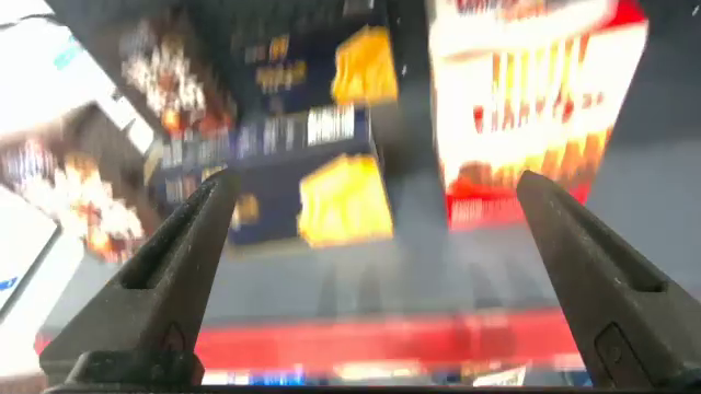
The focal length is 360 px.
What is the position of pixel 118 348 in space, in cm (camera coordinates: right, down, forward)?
(-4.1, 2.6, 6.2)

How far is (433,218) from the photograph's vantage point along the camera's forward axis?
27.2 cm

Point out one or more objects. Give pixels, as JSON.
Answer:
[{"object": "dark box", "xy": [329, 186]}, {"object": "wafer box", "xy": [526, 111]}]

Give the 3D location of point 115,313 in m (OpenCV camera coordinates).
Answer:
(-0.045, 0.022, 0.068)

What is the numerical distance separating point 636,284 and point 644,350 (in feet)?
0.051

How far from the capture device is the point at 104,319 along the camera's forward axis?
2.66 inches

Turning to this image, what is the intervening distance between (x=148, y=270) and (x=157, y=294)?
0.010m

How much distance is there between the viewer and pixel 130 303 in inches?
2.77

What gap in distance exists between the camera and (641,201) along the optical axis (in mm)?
245

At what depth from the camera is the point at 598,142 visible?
5.61 inches

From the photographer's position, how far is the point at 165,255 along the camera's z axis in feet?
0.277

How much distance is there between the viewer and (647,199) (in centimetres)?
24.5

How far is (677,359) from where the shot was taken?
6.3 cm

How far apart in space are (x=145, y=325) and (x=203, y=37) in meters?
0.299
